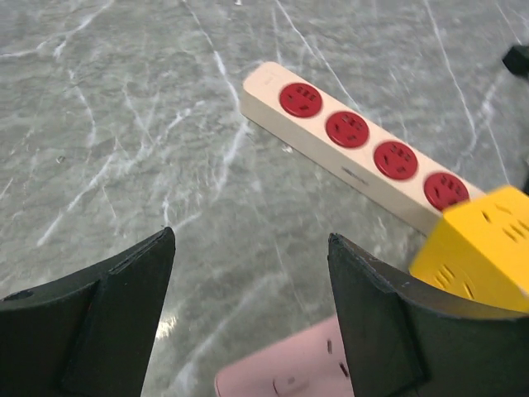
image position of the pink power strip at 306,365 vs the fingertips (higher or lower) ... lower
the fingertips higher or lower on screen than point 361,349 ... higher
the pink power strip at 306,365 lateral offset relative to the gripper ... right 0.030 metres
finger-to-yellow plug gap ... 0.118 metres
